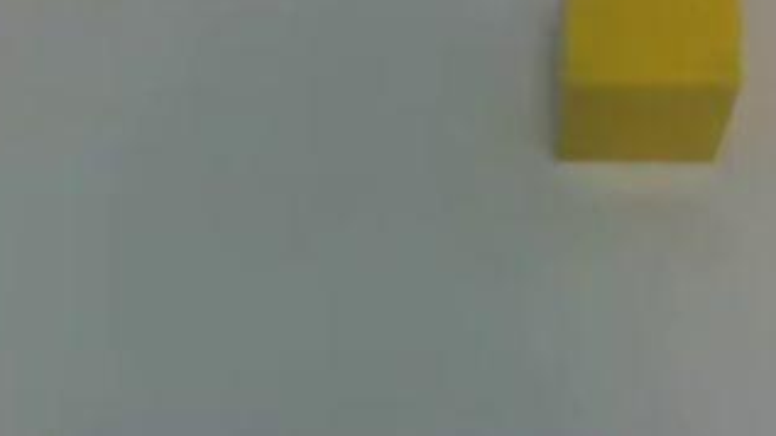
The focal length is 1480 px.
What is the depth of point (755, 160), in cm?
38.7
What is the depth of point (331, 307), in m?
0.380
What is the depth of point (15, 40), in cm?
42.2
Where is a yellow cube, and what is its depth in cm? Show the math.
Pixel: (647, 50)
Opposite edges: (559, 51), (740, 51)
Apparent span = 740 - 559 = 181 px
Real span ≈ 4.1 cm
Distance = focal length * real span / apparent span = 1480 * 4.1 / 181 = 33.5 cm
